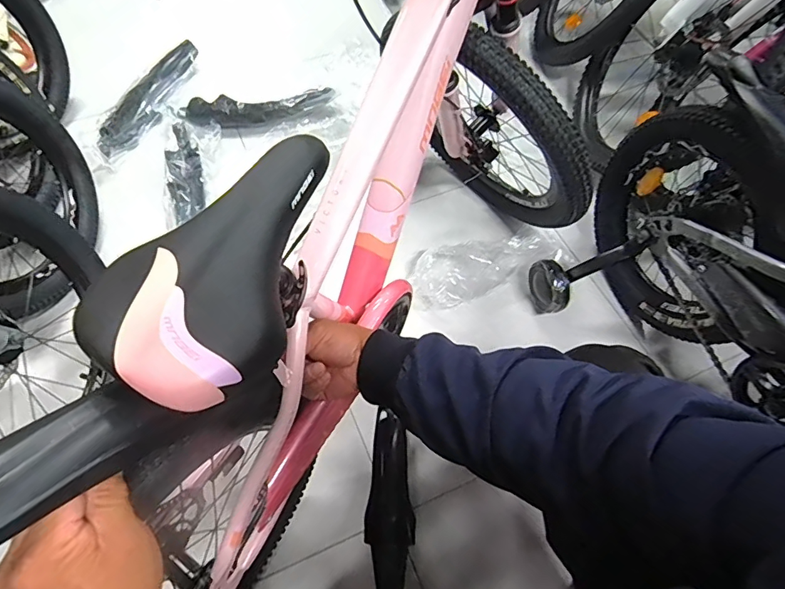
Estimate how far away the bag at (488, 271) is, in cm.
103.1
